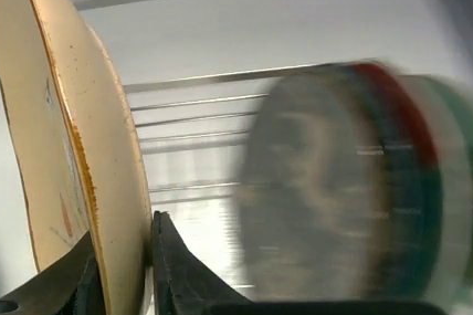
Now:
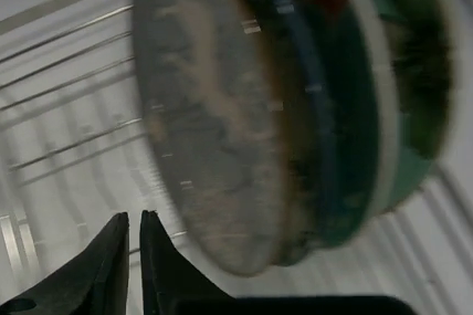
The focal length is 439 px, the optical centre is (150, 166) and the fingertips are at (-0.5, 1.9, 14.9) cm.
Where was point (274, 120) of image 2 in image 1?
[372, 226]
